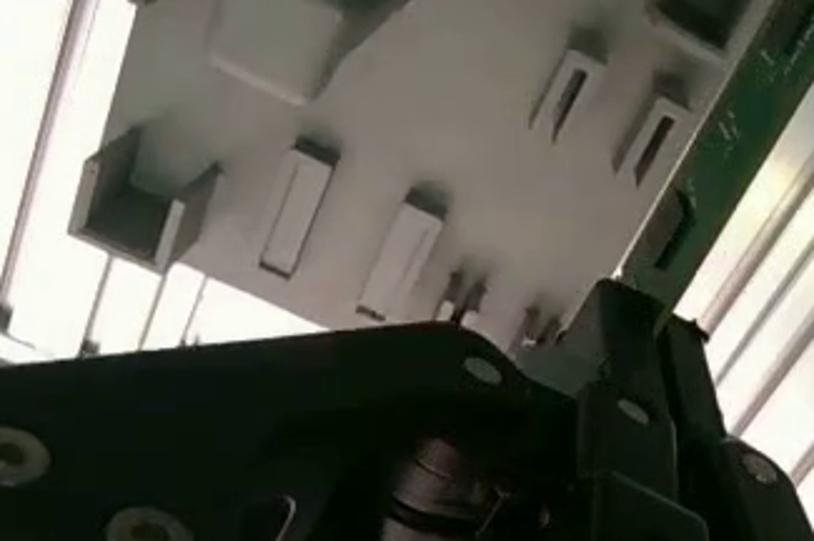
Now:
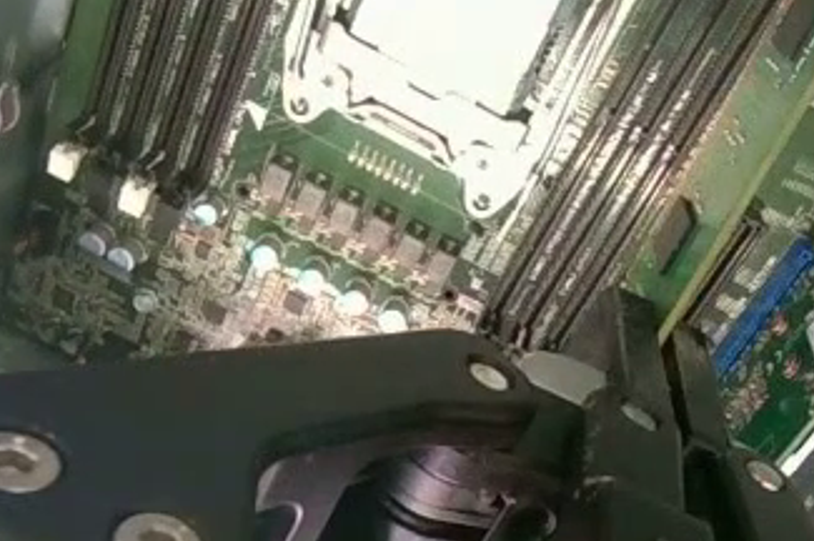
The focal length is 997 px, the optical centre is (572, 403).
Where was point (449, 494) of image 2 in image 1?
moved
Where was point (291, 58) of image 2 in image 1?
out of view
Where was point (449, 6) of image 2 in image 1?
out of view
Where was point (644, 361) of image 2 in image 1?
moved
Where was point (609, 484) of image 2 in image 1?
on the gripper
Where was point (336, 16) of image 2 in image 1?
out of view
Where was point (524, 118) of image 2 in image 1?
out of view
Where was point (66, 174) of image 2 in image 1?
out of view
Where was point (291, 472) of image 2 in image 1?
on the gripper
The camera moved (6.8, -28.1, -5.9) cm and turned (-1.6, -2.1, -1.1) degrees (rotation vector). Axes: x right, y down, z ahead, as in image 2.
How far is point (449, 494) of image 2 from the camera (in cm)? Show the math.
Match in image 1: it moved, so can't triangulate
Estimated depth ≈ 11.4 cm
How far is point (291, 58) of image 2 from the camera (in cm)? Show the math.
Match in image 1: out of view, so can't triangulate
Estimated depth ≈ 26.3 cm
